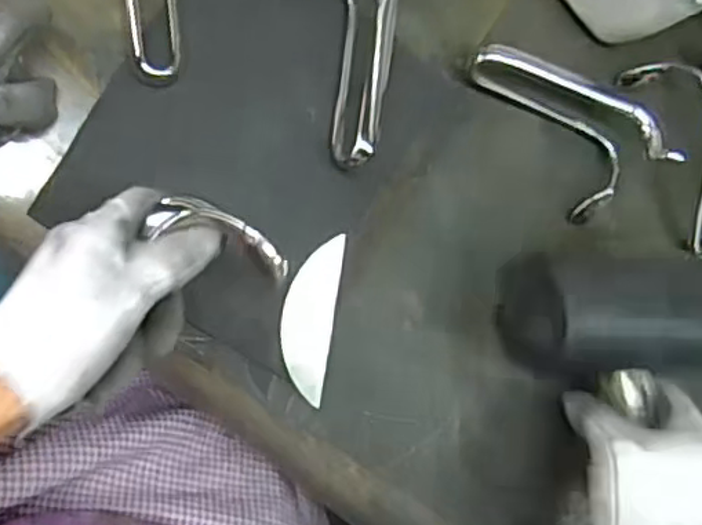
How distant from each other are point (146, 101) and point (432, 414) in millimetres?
253

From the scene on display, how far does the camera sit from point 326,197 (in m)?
0.455

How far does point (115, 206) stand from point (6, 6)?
128 millimetres

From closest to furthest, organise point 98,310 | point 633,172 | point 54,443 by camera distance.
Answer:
1. point 98,310
2. point 54,443
3. point 633,172

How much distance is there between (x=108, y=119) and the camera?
0.430 m

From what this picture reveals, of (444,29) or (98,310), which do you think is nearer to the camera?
(98,310)

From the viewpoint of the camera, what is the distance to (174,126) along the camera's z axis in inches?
17.35

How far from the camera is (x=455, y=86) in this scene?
1.635ft

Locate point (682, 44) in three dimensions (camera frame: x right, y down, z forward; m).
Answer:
(0.207, -0.139, 0.554)

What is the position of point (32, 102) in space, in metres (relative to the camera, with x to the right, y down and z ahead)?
(-0.167, -0.084, 0.392)

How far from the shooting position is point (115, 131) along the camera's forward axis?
432 mm

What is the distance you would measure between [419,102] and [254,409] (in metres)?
0.210

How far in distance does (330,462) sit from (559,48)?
294mm

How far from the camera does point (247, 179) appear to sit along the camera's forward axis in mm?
447

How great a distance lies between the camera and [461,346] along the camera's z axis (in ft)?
1.636

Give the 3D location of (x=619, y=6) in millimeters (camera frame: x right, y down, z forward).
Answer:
(148, -144, 483)

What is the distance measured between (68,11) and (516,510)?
0.404 meters

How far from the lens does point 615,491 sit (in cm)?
41.8

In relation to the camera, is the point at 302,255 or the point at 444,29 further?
the point at 444,29

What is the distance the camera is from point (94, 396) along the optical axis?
1.072ft

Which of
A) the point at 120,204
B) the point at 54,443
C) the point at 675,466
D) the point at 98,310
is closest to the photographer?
the point at 98,310

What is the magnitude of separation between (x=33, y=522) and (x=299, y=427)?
0.536 ft

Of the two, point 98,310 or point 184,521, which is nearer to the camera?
point 98,310
